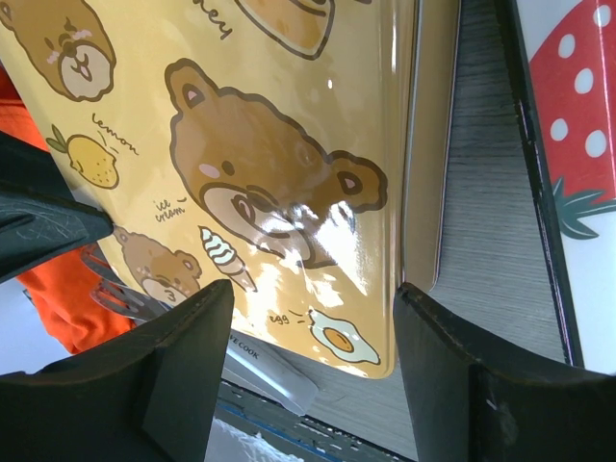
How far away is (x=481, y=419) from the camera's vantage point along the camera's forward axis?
0.219 ft

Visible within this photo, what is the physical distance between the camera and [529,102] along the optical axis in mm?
129

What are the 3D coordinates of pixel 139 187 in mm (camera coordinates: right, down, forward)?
(-74, -19, 184)

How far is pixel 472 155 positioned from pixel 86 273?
1.316 feet

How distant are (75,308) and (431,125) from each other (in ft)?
1.431

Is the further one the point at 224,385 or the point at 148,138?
the point at 224,385

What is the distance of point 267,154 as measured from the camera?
136 mm

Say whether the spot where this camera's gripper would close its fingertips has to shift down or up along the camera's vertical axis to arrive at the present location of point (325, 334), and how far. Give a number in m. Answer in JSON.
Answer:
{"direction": "down", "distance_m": 0.024}

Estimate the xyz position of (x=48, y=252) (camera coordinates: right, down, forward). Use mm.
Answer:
(-132, 11, 214)

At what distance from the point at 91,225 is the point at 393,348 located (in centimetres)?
16.0

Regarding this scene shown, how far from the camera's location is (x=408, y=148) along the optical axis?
0.386ft

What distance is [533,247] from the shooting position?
0.573 ft

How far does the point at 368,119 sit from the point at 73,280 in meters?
0.408

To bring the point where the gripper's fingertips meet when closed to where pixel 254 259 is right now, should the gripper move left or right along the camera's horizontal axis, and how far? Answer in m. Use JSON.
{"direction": "left", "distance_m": 0.022}

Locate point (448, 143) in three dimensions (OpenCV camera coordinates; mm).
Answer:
(56, -35, 165)

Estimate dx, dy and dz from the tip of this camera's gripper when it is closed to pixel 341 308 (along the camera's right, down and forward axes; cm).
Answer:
(1.2, 1.0, 1.1)

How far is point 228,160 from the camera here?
5.74 inches

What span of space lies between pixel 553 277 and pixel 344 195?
95 mm

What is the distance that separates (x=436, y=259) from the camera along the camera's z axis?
19.7 centimetres

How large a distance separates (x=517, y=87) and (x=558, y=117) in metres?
0.017

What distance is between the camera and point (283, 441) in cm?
47.4

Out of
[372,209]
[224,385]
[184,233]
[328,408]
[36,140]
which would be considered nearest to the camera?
[372,209]

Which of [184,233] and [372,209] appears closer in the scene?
[372,209]

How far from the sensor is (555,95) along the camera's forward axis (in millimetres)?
129

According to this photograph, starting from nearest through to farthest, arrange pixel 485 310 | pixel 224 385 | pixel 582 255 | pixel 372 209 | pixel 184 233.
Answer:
pixel 372 209, pixel 582 255, pixel 184 233, pixel 485 310, pixel 224 385

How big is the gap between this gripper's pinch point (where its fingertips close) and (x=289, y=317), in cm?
3.8

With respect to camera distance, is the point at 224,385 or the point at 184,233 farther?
the point at 224,385
